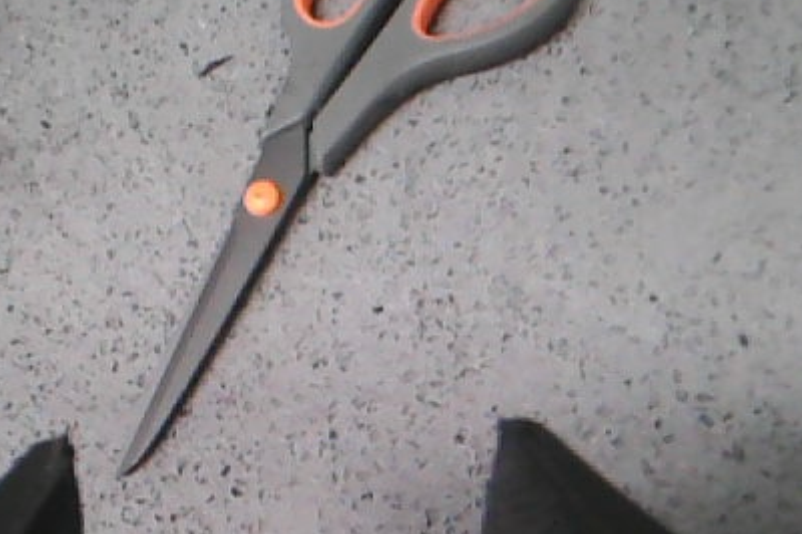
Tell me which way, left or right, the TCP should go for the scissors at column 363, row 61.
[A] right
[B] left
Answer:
A
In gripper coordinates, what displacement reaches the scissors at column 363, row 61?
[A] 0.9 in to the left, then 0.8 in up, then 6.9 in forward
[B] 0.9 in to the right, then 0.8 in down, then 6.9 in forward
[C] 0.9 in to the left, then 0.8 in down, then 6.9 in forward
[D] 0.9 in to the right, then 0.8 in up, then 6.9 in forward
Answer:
D
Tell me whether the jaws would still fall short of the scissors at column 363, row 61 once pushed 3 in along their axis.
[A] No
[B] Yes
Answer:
B
